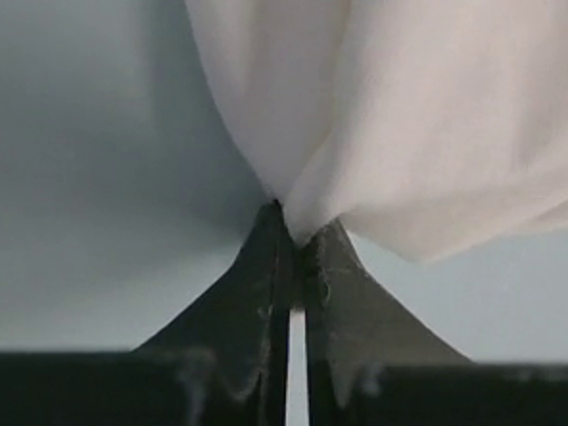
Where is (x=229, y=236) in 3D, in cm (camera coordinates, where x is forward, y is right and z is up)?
(14.9, -1.1, -0.4)

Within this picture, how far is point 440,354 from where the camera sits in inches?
3.30

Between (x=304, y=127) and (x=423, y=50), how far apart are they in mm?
24

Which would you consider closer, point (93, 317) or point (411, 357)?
point (411, 357)

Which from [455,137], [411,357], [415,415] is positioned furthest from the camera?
[455,137]

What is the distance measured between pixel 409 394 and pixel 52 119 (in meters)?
0.10

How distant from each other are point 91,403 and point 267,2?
93 mm

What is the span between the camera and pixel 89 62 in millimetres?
117

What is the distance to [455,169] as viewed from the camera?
13.7 centimetres

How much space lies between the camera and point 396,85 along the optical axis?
120 millimetres

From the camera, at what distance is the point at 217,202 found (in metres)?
0.14

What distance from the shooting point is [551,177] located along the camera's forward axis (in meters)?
0.15

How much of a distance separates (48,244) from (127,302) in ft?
0.07

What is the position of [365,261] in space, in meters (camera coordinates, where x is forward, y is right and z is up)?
(0.172, 0.019, -0.011)

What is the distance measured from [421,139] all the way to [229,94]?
34mm

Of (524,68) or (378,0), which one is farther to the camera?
(524,68)

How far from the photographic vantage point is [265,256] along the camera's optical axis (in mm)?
115

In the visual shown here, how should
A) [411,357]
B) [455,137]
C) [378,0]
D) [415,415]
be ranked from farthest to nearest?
[455,137] → [378,0] → [411,357] → [415,415]

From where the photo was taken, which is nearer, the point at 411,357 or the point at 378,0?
the point at 411,357

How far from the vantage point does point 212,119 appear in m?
0.13

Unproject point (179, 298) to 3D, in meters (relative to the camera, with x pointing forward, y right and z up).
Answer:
(0.152, -0.021, -0.017)

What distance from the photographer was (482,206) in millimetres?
147
